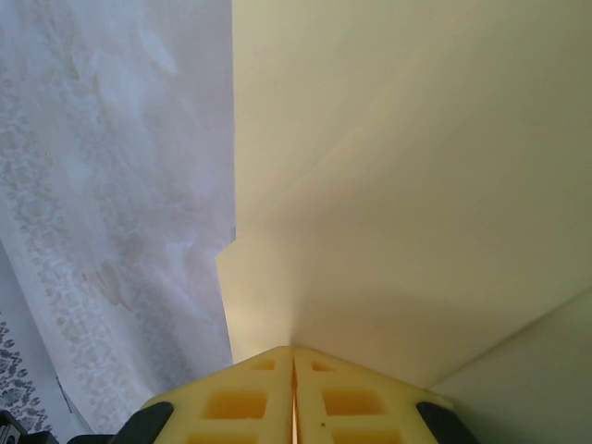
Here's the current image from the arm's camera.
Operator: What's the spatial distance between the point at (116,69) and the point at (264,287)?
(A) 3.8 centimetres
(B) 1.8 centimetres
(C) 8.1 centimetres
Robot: C
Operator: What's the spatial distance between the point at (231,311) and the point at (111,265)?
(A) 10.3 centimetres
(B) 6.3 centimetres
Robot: A
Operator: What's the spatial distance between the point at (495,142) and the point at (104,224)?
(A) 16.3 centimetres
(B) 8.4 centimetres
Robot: A
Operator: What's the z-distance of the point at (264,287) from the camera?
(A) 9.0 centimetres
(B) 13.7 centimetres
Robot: A
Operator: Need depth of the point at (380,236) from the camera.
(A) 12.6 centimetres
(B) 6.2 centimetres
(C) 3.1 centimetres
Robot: B
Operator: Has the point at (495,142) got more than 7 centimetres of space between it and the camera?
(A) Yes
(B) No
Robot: B
